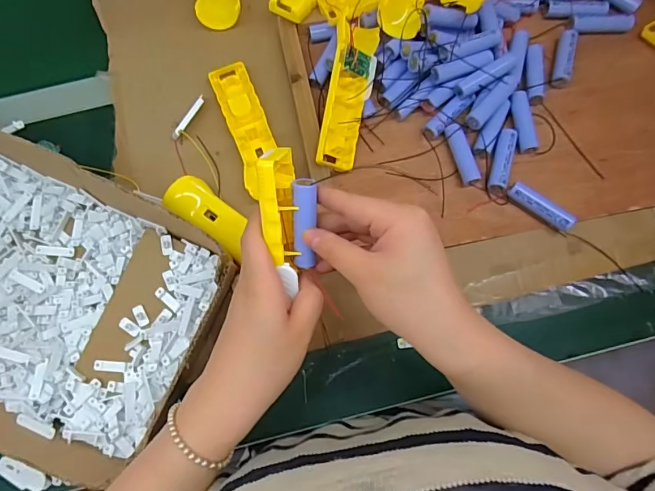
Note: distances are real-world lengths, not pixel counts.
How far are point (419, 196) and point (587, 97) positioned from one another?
215mm

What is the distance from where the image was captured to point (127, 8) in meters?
0.532

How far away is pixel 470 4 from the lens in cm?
43.8

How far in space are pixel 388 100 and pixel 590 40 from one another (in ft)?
0.786

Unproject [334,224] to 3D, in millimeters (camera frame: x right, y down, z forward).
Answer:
(5, -16, 332)

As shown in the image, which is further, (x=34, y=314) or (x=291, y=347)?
(x=34, y=314)

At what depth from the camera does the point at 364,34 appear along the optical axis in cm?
46.9

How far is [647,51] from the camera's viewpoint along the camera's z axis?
49.7cm

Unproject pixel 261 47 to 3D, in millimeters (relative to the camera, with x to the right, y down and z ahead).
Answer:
(-81, -240, 530)

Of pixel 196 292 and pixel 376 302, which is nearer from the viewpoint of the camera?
pixel 376 302

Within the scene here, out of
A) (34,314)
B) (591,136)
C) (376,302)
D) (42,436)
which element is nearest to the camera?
(376,302)

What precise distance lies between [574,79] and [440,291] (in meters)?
0.359

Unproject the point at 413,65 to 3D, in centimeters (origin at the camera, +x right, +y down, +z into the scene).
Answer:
(8.9, -18.9, 46.8)

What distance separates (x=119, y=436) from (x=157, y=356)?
76mm

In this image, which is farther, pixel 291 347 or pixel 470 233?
pixel 470 233

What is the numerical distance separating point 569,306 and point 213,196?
0.382m

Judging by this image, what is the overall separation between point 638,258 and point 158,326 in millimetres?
479

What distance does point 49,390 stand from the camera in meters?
0.409

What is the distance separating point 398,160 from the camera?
0.480 m

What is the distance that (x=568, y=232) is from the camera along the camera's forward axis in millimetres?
464

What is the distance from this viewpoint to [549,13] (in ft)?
1.672

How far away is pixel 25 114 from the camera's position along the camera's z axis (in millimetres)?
504

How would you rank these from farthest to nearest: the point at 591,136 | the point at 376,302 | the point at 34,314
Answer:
the point at 591,136
the point at 34,314
the point at 376,302
